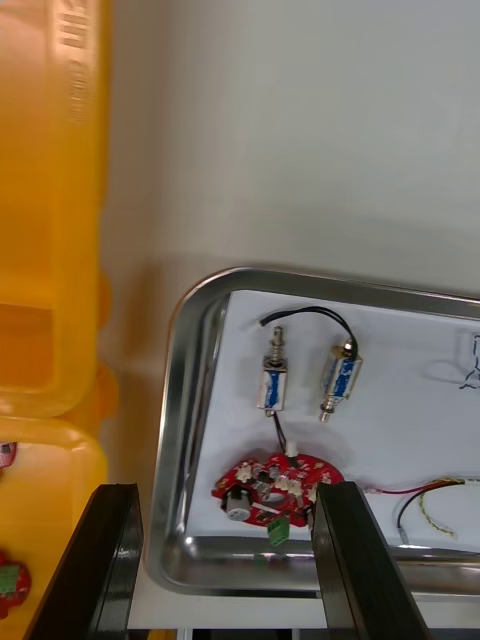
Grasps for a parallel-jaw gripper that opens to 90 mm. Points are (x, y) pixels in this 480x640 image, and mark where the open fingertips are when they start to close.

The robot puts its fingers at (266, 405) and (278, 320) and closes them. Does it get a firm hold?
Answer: No

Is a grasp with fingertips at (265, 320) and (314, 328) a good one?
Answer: No

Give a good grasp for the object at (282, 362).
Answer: [[241, 361], [303, 366]]

